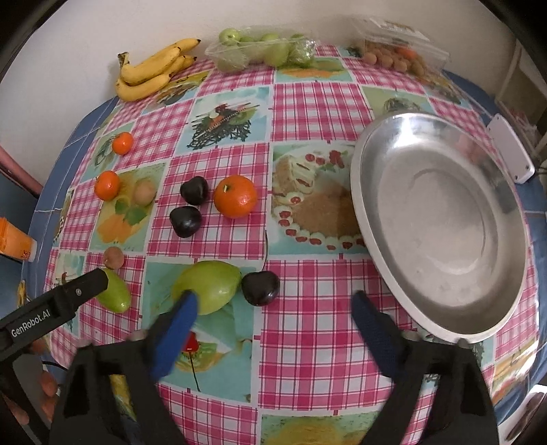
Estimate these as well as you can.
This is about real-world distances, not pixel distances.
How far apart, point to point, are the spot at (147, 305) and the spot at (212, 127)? 21.3 cm
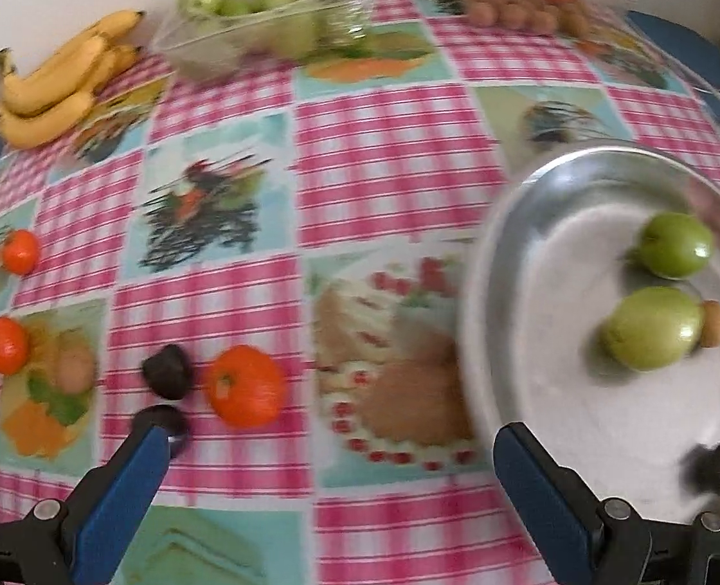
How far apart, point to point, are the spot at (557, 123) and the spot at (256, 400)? 24.6 cm
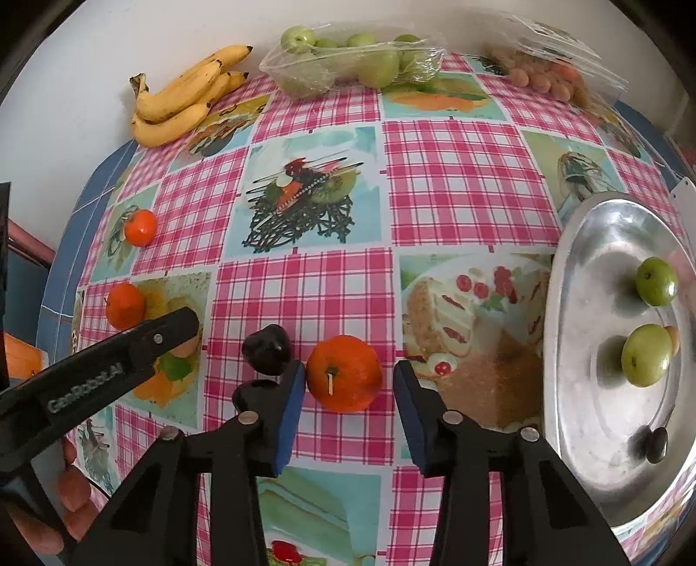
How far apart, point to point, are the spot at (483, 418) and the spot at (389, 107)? 24.5 cm
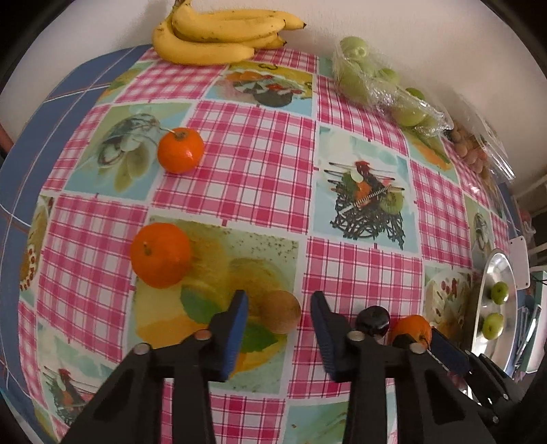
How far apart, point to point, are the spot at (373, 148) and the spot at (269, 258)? 16.1 cm
